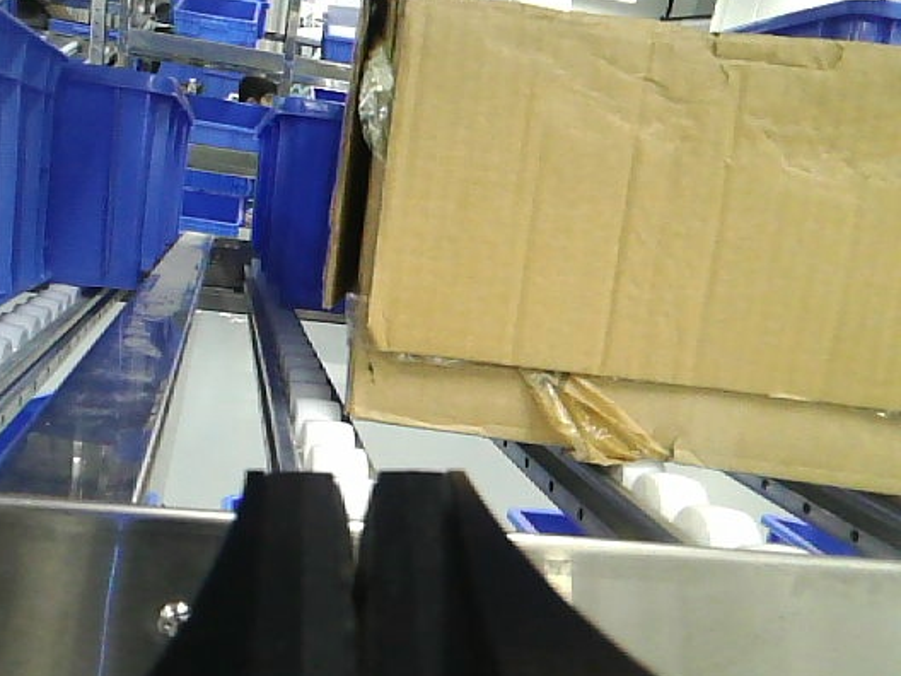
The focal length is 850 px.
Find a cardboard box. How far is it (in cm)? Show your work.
Location: (611, 212)
Edges: (607, 462), (656, 22)
Size in pixels = √((656 − 607)² + (462 − 22)²) = 443 px
Real size ≈ 19.4 cm
Distance from the camera = focal length × real size / size in pixels = 850 × 19.4 / 443 = 37.2 cm
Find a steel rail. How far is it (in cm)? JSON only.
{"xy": [16, 622], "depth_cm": 19.1}
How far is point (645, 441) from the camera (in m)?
0.38
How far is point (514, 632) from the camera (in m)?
0.08
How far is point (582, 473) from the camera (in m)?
0.40
